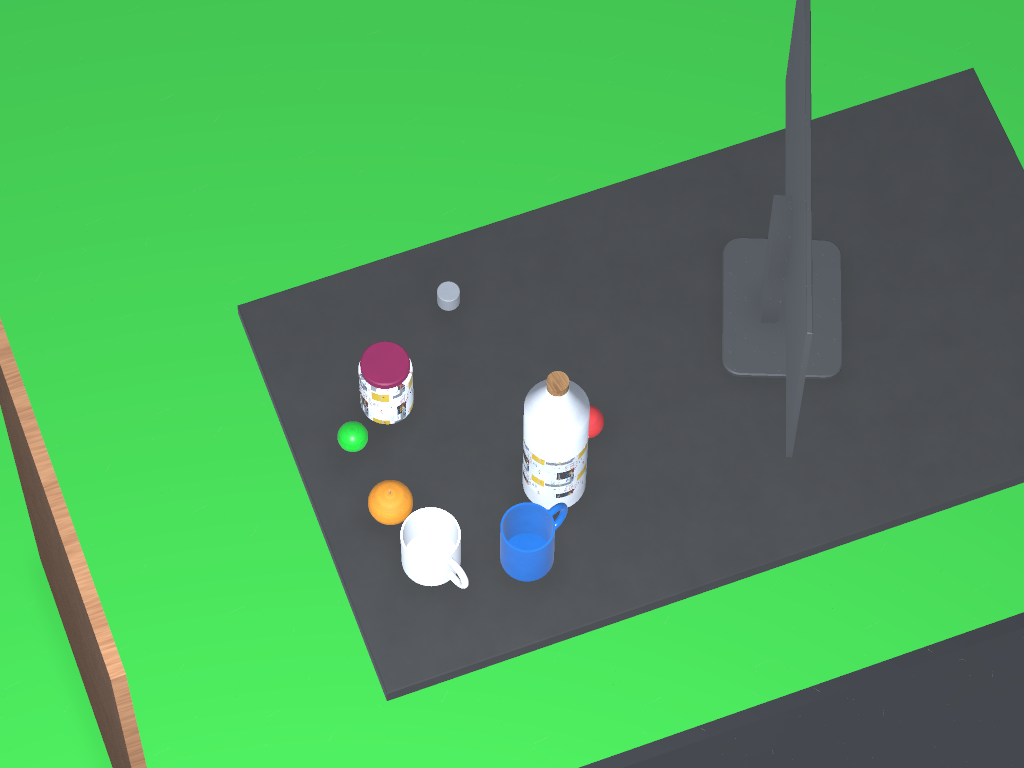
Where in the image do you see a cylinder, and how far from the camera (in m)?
(448,295), 5.377 m

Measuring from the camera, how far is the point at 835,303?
5398 millimetres

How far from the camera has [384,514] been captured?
521.0cm

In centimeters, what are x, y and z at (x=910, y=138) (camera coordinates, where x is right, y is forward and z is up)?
(57.9, 553.1, 35.6)

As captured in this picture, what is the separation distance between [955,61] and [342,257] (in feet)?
3.533

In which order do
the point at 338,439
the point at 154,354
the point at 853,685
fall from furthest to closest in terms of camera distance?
the point at 154,354
the point at 338,439
the point at 853,685

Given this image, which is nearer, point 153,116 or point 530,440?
point 530,440

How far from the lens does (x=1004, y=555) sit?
5.925 metres

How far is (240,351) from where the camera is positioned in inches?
239.23

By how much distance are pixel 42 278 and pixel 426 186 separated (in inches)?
25.20

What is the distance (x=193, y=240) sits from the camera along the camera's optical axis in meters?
6.166

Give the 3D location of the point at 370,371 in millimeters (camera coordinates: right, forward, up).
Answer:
(-194, 5219, 17)

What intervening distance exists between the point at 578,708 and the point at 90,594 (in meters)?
1.220

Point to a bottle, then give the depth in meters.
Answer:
[555,441], 5.067 meters

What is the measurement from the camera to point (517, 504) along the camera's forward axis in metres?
5.159

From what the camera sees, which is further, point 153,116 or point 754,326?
point 153,116

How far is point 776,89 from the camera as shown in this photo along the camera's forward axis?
6.299 metres

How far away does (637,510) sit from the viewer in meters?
5.263

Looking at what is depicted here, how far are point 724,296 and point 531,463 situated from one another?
1.419 feet
